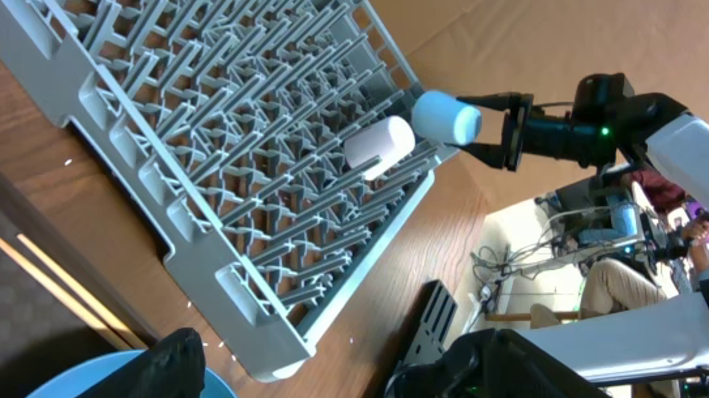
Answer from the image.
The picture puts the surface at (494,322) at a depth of 99.6 inches.
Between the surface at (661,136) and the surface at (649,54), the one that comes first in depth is the surface at (661,136).
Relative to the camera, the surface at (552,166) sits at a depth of 34.8 inches.
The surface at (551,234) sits 126.3 inches from the camera.
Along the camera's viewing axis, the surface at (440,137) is 25.1 inches out.
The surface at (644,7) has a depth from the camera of 27.1 inches.
